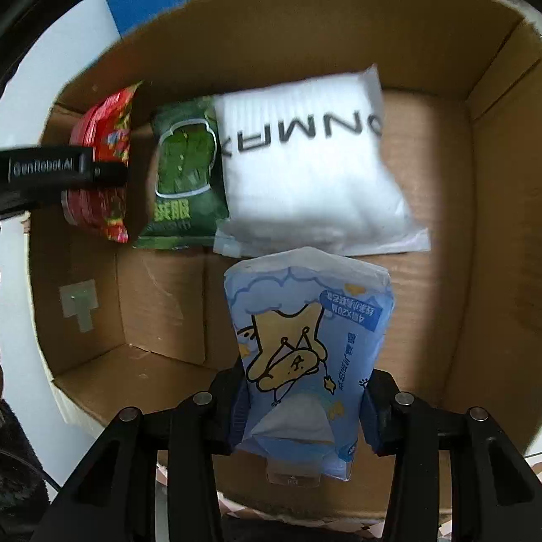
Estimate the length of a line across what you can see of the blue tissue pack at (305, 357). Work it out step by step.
True size: about 5.0 cm
Opposite edges: (237, 340), (370, 375)
Size in the image = sqrt((370 - 237)^2 + (375 - 340)^2) = 138 px
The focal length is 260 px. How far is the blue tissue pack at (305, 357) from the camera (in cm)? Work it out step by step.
Distance from the camera = focal length * true size / size in the image = 260 * 5.0 / 138 = 9.4 cm
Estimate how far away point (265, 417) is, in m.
0.093
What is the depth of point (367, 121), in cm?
10.3
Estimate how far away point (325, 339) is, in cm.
9.1
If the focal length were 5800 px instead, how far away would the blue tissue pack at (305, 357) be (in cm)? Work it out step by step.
Distance from the camera = focal length * true size / size in the image = 5800 * 5.0 / 138 = 210.1 cm
